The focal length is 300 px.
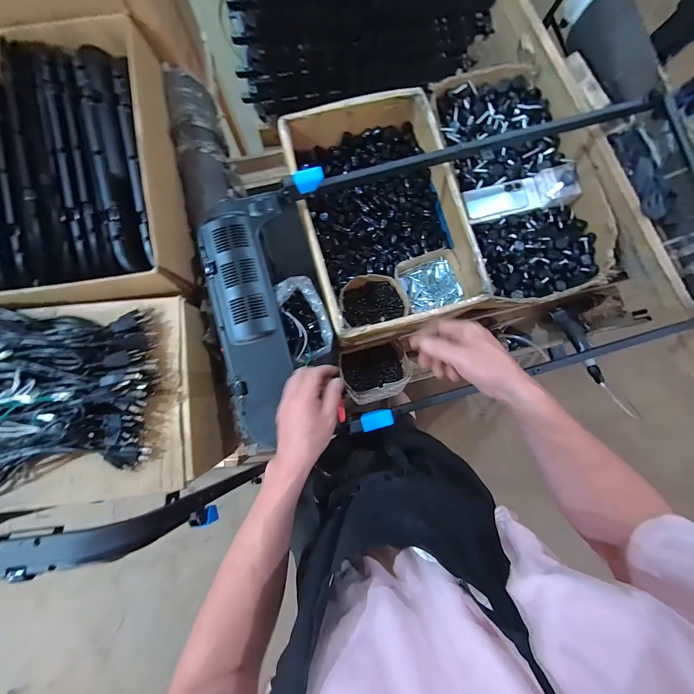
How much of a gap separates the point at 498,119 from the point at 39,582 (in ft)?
8.015

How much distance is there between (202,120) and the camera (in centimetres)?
66.1

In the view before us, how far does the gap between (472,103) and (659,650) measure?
1.035m

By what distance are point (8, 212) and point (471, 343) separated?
87.3 cm

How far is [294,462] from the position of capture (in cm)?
40.3

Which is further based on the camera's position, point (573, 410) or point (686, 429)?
point (573, 410)

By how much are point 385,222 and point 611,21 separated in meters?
0.744

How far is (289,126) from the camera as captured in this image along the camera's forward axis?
0.670m

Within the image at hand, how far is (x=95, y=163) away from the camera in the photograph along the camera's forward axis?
1.819 feet

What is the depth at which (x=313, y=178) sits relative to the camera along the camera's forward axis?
0.581 metres

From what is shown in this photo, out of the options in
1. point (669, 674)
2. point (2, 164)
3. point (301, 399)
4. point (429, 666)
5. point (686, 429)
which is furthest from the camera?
point (686, 429)

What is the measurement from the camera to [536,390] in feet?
1.215

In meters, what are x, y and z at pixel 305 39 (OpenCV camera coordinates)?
(-0.194, -1.423, 1.374)

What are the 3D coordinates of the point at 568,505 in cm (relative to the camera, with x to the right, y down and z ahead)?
(27.9, 20.0, 37.6)

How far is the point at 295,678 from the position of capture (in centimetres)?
24.2

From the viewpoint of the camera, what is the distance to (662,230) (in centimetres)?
70.7

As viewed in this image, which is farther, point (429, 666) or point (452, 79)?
point (452, 79)

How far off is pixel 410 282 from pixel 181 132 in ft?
2.035

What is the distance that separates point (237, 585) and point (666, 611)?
0.392 meters

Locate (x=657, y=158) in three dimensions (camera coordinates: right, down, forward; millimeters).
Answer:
(731, -445, 700)

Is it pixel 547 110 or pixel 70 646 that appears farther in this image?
pixel 70 646

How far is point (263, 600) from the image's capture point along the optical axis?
0.360m

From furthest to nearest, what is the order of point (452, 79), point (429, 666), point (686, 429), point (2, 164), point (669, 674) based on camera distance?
point (686, 429) → point (452, 79) → point (2, 164) → point (429, 666) → point (669, 674)
